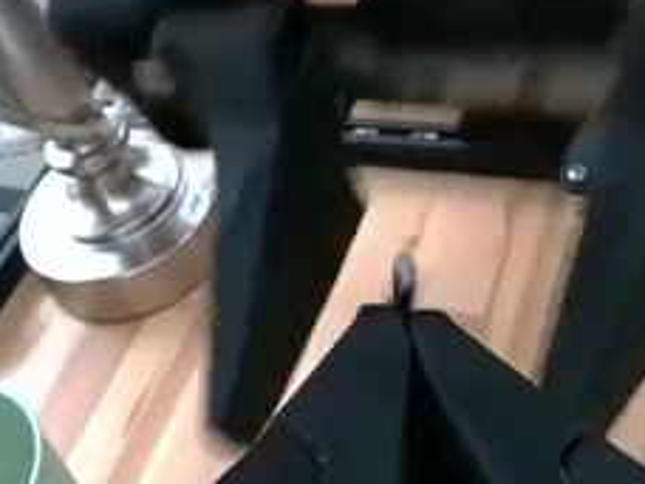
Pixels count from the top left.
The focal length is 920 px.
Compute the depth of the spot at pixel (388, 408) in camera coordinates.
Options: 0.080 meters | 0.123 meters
0.080 meters
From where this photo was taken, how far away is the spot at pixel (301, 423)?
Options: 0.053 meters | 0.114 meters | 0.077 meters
0.077 meters
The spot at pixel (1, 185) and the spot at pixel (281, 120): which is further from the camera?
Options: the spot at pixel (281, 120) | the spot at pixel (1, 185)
the spot at pixel (1, 185)
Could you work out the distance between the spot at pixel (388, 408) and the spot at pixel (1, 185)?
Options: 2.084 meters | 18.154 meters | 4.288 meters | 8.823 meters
2.084 meters
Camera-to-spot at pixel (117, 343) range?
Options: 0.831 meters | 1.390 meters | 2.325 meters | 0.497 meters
0.497 meters
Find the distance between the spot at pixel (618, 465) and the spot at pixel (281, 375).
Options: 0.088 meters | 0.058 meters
0.088 meters
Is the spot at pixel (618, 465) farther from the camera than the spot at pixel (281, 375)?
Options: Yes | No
No
